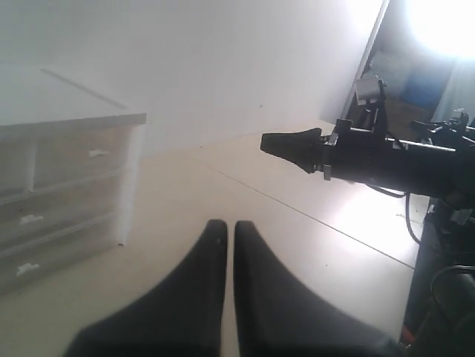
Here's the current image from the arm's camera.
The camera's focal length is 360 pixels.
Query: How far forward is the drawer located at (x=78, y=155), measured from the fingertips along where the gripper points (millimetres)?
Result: 336 mm
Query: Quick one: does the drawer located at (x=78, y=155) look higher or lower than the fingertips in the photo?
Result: higher
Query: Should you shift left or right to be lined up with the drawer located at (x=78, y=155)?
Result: left
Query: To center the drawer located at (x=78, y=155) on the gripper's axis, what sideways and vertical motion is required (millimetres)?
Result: 201 mm left, 83 mm down
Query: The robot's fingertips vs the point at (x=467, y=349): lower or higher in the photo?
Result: higher
